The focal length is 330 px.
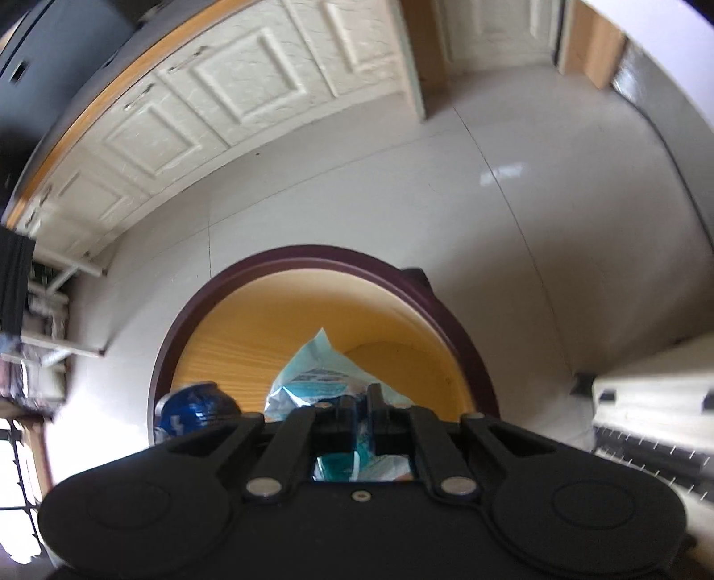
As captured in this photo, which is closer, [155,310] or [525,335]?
[525,335]

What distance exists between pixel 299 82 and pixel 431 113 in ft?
1.20

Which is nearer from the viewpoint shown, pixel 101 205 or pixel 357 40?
pixel 357 40

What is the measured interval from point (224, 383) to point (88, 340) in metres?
1.24

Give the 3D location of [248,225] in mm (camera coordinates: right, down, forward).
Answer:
(-318, -234, 857)

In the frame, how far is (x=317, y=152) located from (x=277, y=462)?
3.018 ft

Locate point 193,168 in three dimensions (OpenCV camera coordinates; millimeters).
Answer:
(-549, -455, 898)

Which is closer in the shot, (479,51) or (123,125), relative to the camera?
(123,125)

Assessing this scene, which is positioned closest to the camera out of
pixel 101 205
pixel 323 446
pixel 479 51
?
pixel 323 446

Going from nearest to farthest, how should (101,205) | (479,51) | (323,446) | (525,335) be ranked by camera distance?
(323,446) < (525,335) < (479,51) < (101,205)

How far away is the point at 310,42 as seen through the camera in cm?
60.0

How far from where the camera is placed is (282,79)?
0.69 metres

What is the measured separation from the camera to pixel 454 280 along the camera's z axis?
2.223ft

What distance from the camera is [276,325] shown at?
28.8 cm

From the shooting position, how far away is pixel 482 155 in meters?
0.72

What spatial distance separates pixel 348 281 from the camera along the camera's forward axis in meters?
0.22

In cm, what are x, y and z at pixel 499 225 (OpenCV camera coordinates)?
(29.7, -18.6, 67.4)

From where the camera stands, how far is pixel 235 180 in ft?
2.99

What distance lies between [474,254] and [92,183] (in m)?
1.16

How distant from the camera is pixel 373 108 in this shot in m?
0.83

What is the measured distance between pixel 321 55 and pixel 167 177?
2.044 feet

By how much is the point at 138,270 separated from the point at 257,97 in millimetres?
708

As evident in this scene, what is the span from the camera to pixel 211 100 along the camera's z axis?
2.230ft
